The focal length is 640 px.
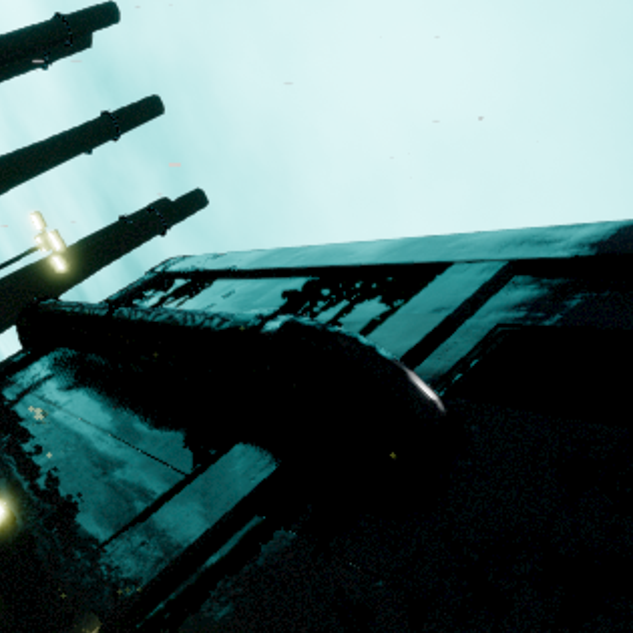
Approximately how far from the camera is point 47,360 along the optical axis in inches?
592

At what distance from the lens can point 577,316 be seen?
7.82 m

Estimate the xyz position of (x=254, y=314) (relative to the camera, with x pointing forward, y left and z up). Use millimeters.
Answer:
(7874, 782, 51)

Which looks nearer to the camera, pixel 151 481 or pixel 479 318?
pixel 151 481

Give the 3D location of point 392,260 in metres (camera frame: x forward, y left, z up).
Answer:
(11.09, -1.24, 1.00)

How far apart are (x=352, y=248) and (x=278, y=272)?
1807 millimetres

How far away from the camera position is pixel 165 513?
6.93 metres

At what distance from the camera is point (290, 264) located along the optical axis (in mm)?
13285

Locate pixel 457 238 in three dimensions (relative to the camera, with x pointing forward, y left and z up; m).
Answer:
(10.85, -2.24, 1.33)

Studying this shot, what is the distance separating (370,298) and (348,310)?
0.43 metres

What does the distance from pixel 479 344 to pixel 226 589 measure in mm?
4111

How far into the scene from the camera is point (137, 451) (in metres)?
8.95

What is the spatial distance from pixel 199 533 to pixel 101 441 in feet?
12.9

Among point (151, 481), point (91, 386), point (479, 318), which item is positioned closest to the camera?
point (151, 481)

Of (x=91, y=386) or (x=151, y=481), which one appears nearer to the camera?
(x=151, y=481)

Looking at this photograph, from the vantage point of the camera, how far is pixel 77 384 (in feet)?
41.1

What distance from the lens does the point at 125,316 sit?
35.2 ft

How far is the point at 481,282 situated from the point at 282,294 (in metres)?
4.42

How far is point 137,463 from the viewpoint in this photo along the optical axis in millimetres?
8639

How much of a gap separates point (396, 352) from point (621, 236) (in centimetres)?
321

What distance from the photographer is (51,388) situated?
510 inches

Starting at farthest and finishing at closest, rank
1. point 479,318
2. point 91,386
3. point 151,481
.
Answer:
point 91,386
point 479,318
point 151,481
